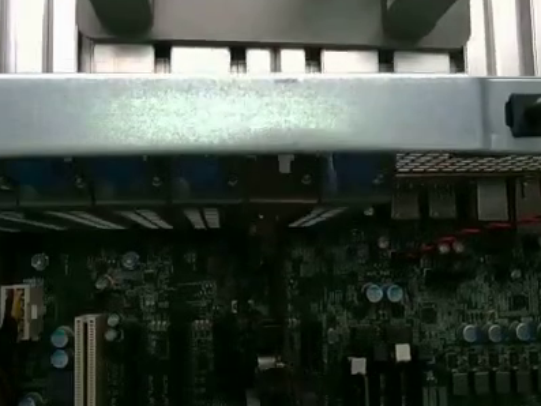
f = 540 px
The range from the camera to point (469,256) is 10 inches.
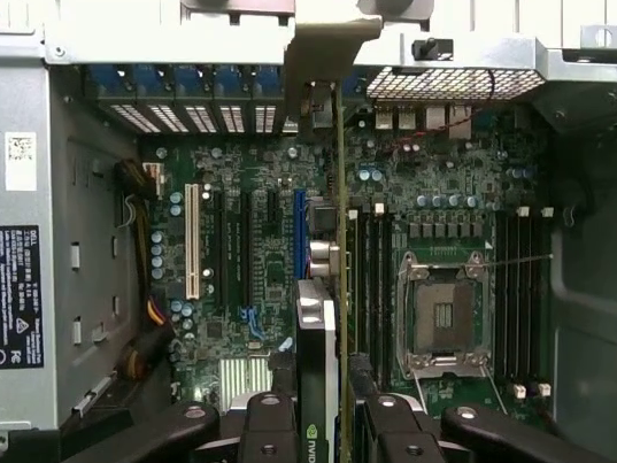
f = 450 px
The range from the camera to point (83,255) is 9 inches.
